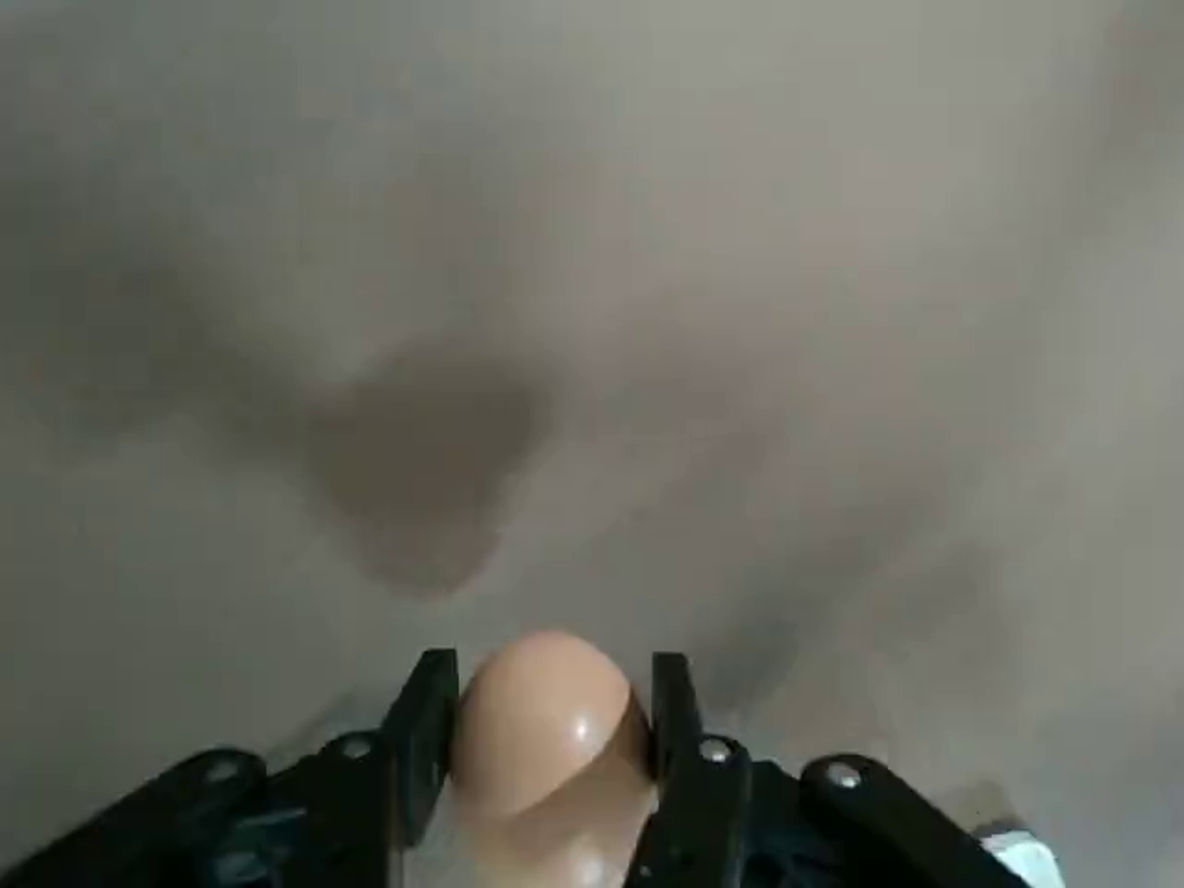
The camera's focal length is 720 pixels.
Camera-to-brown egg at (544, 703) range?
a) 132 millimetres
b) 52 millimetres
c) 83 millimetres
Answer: a
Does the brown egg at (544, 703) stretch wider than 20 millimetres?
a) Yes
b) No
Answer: a
